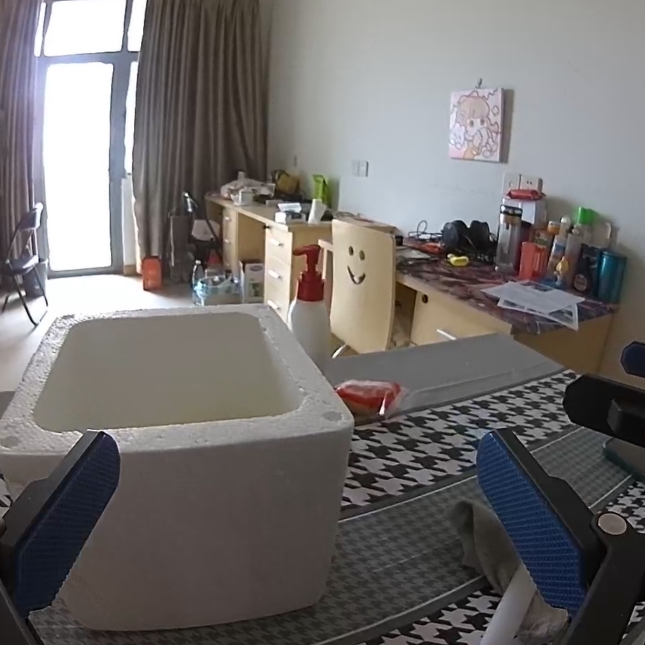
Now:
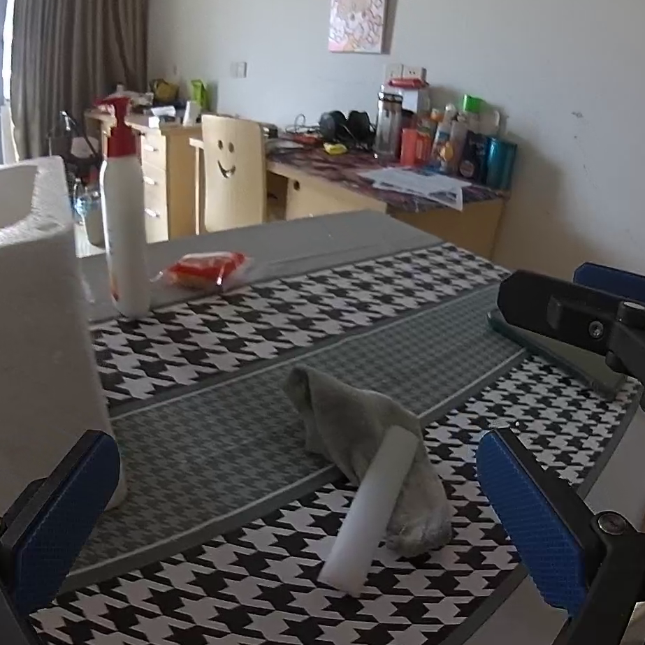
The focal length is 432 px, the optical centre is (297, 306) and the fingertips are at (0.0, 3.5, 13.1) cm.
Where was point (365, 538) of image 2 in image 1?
[505, 632]
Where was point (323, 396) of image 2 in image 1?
[482, 525]
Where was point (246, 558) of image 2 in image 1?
out of view
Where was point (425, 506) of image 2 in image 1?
[550, 609]
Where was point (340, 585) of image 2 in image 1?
out of view
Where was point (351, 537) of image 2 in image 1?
[495, 631]
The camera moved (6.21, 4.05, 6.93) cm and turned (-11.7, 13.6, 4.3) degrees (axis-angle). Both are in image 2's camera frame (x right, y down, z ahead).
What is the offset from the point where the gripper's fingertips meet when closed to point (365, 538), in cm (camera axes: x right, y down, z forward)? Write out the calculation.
Same point in image 1: (505, 632)
Lens distortion: too large to triangulate
Depth ≈ 19.6 cm
Right of the camera ≈ 3.4 cm
Down from the camera ≈ 11.9 cm
Offset = (right, down, depth) - fingertips = (3.4, 11.9, 19.6) - (0.0, 3.5, 13.1) = (3.4, 8.4, 6.5) cm
If I closed now, would that point be between the fingertips? no
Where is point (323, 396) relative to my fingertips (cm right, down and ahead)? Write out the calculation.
Same point in image 1: (482, 525)
Lens distortion: too large to triangulate
Depth ≈ 25.4 cm
Right of the camera = (x - centre x) * depth / focal length = (323 - 297) * 25.4 / 432 = 1.5 cm
Down from the camera = (y - centre y) * depth / focal length = (396 - 306) * 25.4 / 432 = 5.3 cm
Offset = (right, down, depth) - fingertips = (1.5, 5.3, 25.4) - (0.0, 3.5, 13.1) = (1.5, 1.8, 12.3) cm
If I closed now, would that point be between the fingertips? no
